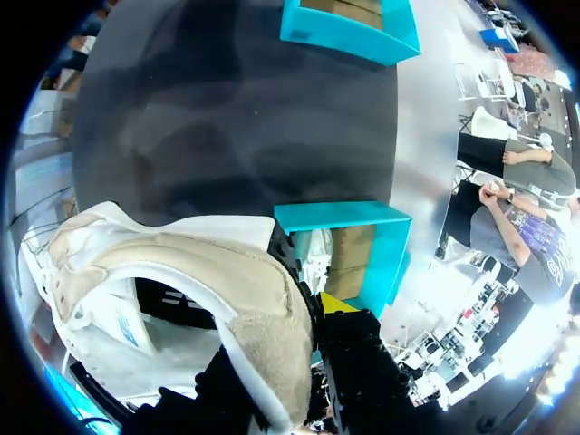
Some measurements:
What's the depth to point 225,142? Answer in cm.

around 35.8 centimetres

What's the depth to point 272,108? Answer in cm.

around 35.6 centimetres

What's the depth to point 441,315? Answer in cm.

around 94.0 centimetres

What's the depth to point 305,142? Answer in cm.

around 40.6 centimetres

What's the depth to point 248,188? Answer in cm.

around 41.2 centimetres

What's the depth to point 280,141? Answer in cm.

around 39.0 centimetres

